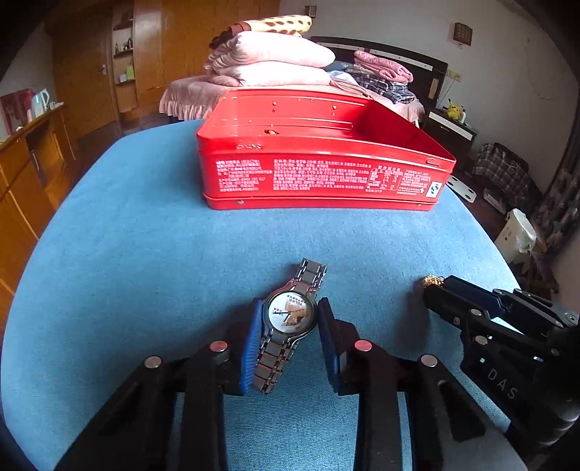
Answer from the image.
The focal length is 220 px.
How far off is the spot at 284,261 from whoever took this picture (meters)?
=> About 0.153 meters.
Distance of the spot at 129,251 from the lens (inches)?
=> Depth: 5.7 inches.
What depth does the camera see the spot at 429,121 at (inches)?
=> The spot at 429,121 sits about 58.0 inches away.
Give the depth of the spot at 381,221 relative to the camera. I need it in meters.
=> Somewhere near 0.189 meters.
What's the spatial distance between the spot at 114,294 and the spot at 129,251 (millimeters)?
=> Somewhere around 39 millimeters.
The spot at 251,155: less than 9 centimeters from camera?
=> no
